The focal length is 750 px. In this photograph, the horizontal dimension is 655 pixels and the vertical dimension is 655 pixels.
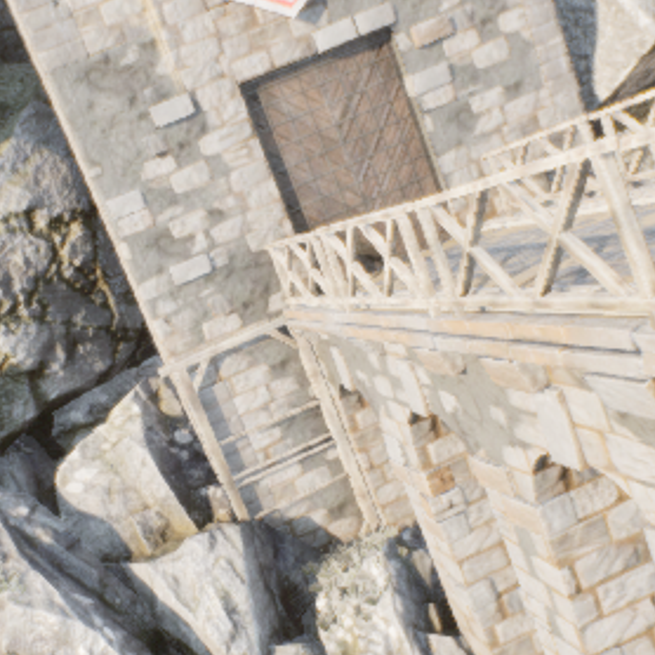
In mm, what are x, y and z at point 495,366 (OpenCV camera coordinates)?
(1462, 384, 7140)

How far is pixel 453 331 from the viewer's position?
7.50 m

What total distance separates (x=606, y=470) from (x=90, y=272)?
1061cm

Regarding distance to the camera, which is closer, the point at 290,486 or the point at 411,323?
the point at 411,323

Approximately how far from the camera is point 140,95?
13.0 metres

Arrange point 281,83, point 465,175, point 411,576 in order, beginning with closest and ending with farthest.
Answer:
point 411,576
point 281,83
point 465,175

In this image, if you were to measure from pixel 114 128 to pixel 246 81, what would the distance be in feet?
8.11

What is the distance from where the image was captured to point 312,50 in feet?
45.7

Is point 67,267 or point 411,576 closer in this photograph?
point 411,576

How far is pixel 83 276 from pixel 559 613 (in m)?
10.1

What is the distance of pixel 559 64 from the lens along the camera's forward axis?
603 inches

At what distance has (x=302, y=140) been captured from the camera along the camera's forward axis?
14134 millimetres

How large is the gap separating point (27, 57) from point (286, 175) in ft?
20.2

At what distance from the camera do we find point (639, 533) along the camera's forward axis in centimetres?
845

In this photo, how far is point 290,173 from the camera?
14086 millimetres

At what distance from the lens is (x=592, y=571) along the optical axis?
8296 millimetres

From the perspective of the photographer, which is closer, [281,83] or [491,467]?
[491,467]

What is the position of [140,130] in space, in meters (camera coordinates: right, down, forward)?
(-3.30, -3.37, 13.04)

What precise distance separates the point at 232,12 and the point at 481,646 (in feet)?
36.9

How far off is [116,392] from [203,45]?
6.66 metres

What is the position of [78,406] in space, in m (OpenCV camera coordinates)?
(-5.03, 1.60, 14.51)

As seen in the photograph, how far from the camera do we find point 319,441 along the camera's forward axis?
46.7 ft

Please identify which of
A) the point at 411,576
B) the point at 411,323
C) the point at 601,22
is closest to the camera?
the point at 411,323
